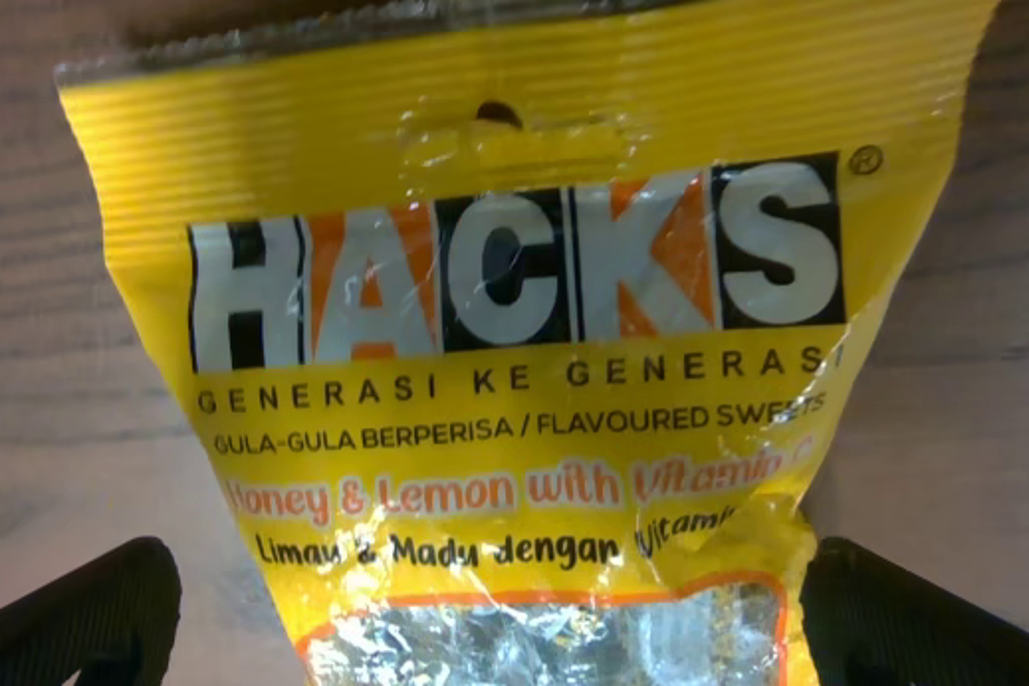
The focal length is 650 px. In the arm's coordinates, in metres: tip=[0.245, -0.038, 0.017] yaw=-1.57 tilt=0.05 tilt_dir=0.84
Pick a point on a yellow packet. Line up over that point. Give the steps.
Yellow packet: pixel (514, 230)
Going straight down, the gripper lands at: (486, 590)
Error right in the image ≈ 0.003 m
Error up in the image ≈ 0.051 m
Image right, in the arm's axes = (cos(yaw), sin(yaw)) = (cos(-1.57), sin(-1.57)) = (0.001, -1.000)
Image up, in the arm's axes = (-sin(yaw), cos(yaw)) = (1.000, 0.001)
Move = error right × image right + error up × image up = 0.003 × (0.001, -1.000) + 0.051 × (1.000, 0.001) = (0.051, -0.003) m
Target = tip + move = (0.245, -0.038) + (0.051, -0.003) = (0.296, -0.041) m
Length of the move = √(0.051² + (-0.003)²) = 0.051 m
Lined up to begin with (within 0.02 m)? 0.051 ≥ 0.02, so no
